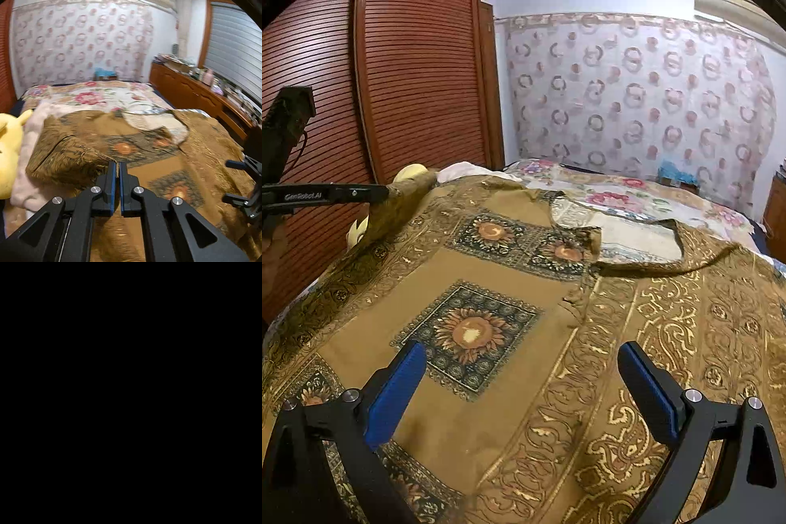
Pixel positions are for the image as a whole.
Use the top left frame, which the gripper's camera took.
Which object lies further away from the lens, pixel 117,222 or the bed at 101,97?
the bed at 101,97
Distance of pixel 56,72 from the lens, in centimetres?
~147.2 cm
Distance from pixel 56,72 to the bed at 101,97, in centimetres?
~113.8 cm
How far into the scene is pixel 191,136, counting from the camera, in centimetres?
~33.0 cm
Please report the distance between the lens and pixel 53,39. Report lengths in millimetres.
~1143 mm
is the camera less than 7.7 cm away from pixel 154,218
yes
